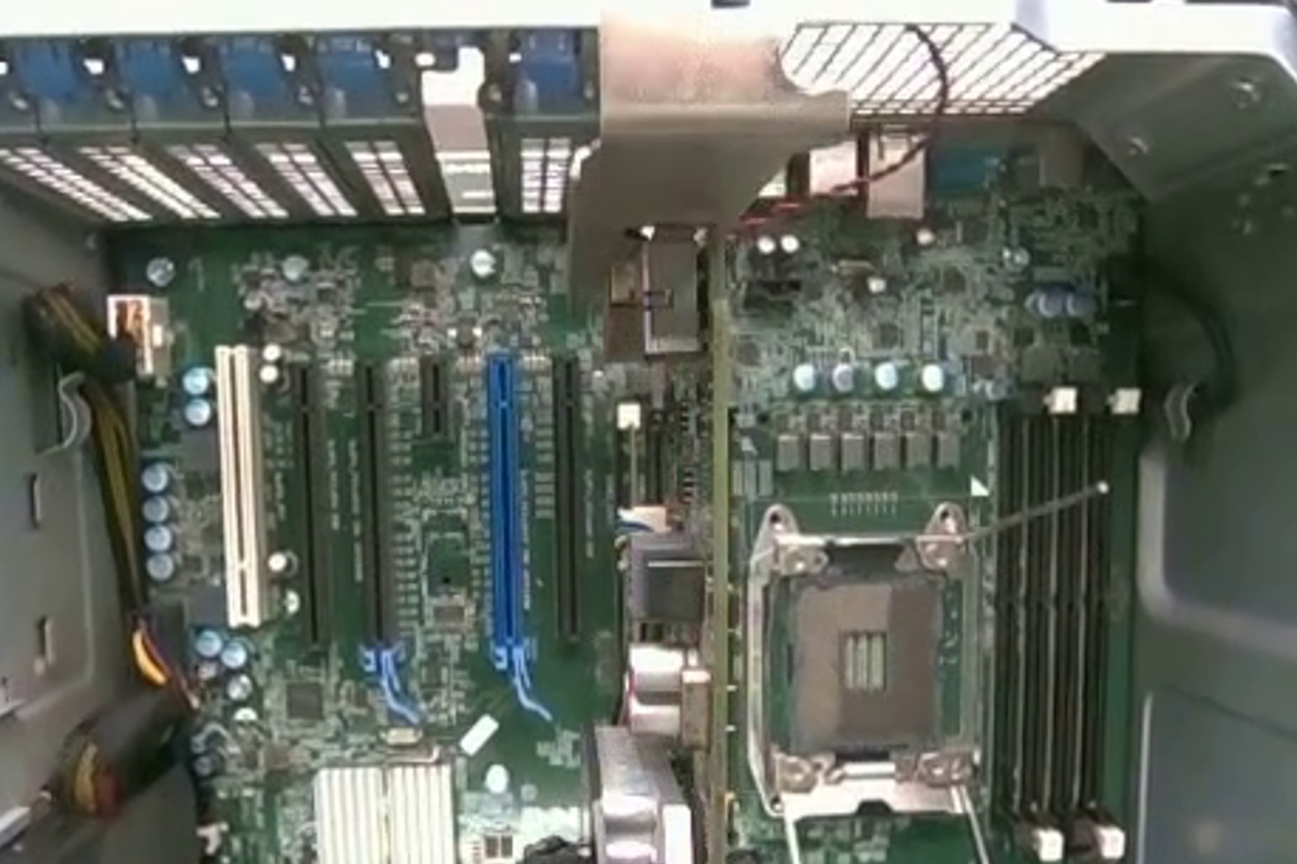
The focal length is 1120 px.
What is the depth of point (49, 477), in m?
0.307
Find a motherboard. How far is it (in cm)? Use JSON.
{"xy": [426, 494], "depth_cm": 35.7}
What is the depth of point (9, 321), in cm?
28.4
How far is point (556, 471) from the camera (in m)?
0.353
